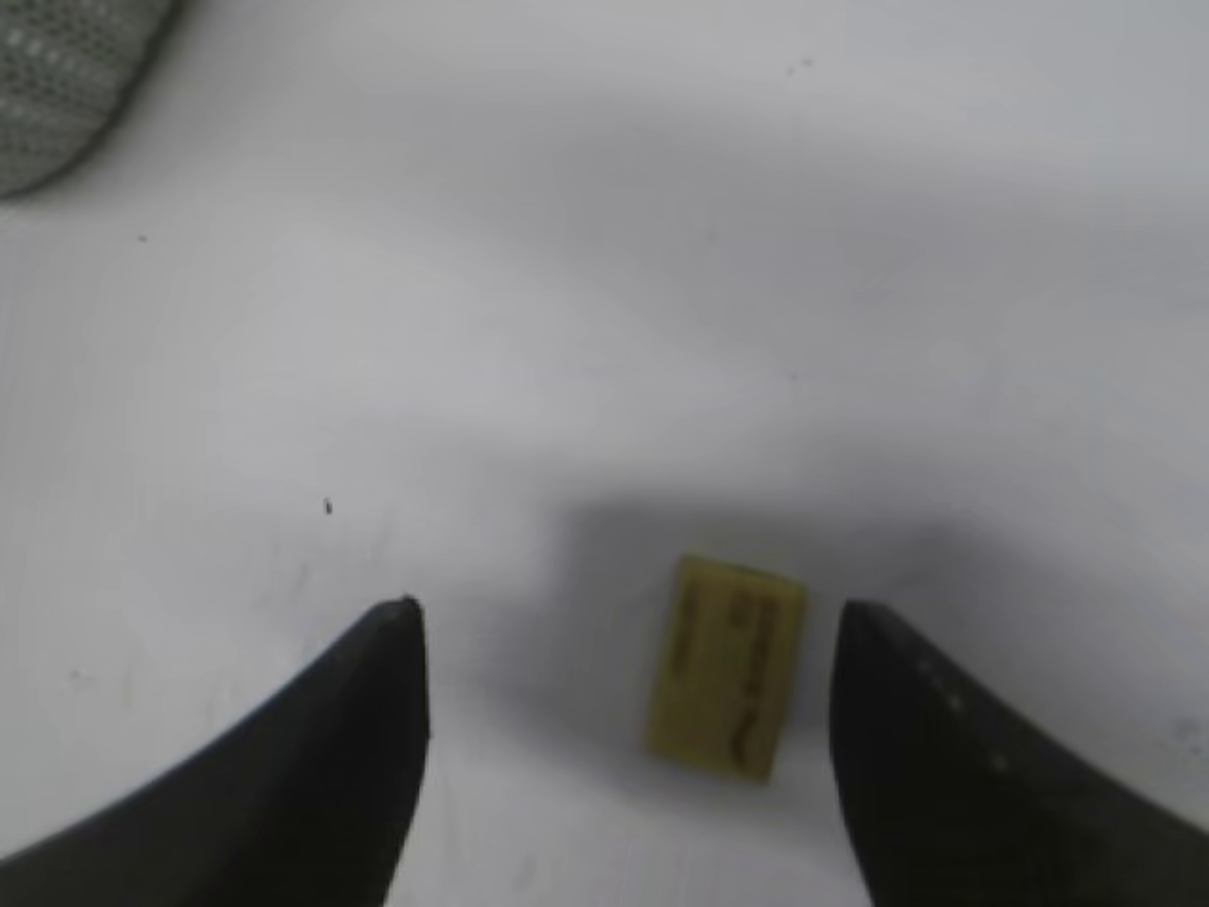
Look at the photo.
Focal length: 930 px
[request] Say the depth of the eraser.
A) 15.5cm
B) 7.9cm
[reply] A)
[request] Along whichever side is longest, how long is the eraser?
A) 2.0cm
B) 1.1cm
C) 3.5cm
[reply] C)
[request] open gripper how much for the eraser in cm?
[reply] 2.2cm
